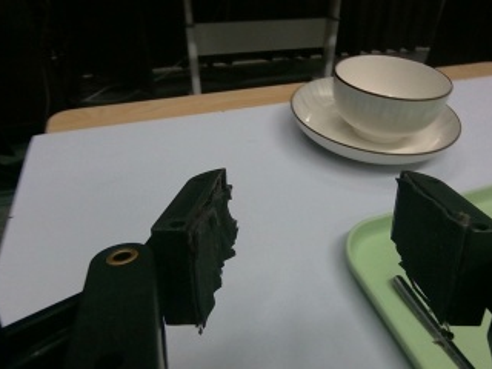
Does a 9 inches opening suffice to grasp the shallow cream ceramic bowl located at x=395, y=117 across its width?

Yes.

